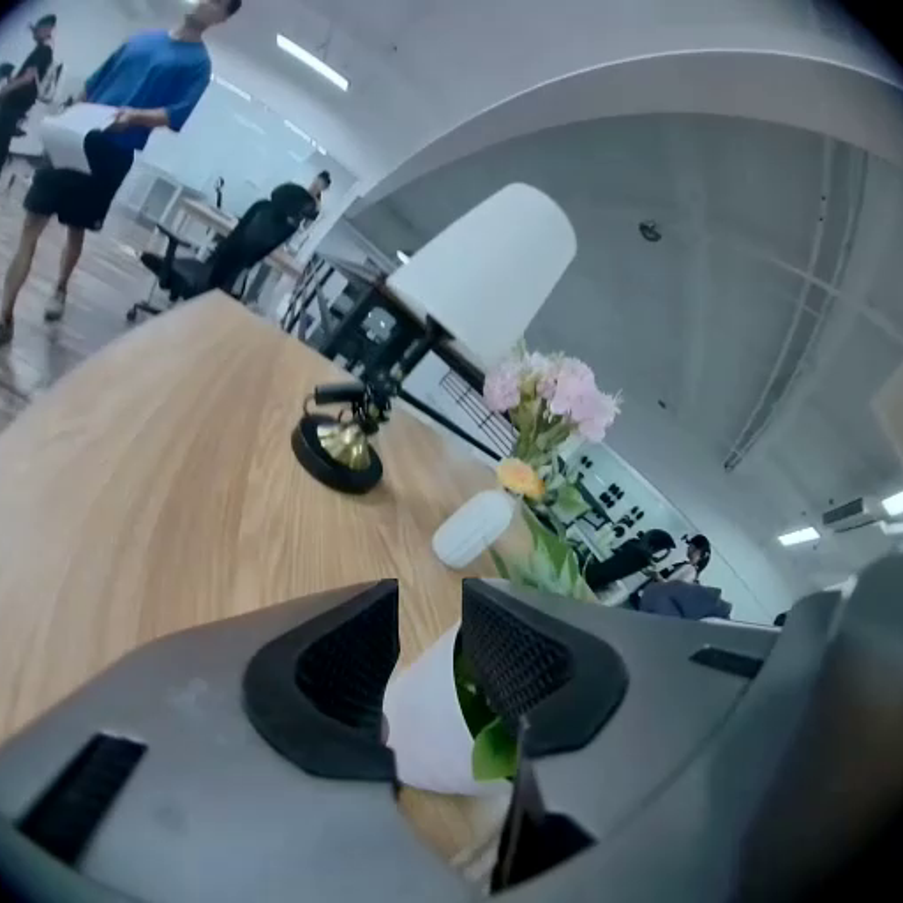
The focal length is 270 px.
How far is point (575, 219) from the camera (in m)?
2.378
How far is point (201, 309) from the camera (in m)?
0.346
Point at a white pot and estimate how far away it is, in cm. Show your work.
Position in the image: (485, 515)
Edge pixels: (458, 509), (490, 542)
Size in the image = √((490 − 458)² + (542 − 509)²) = 46 px
True size ≈ 5.8 cm
Depth = focal length × true size / size in the image = 270 × 5.8 / 46 = 34.0 cm
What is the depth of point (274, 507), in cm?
21.8
